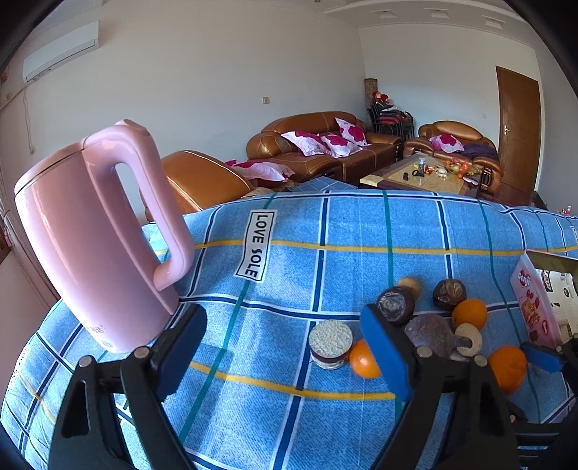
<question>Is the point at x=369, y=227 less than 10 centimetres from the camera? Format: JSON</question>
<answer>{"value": false}</answer>
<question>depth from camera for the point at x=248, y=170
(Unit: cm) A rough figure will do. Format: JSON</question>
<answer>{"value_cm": 128}</answer>
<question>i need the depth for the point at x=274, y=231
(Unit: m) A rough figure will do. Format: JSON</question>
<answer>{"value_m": 0.27}</answer>
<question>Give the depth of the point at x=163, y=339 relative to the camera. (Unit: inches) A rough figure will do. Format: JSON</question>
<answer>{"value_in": 3}</answer>
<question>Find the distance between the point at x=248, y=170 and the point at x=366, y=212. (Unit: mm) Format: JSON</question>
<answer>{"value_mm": 1151}</answer>
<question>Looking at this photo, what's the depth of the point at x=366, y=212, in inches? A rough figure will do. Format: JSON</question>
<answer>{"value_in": 10}</answer>
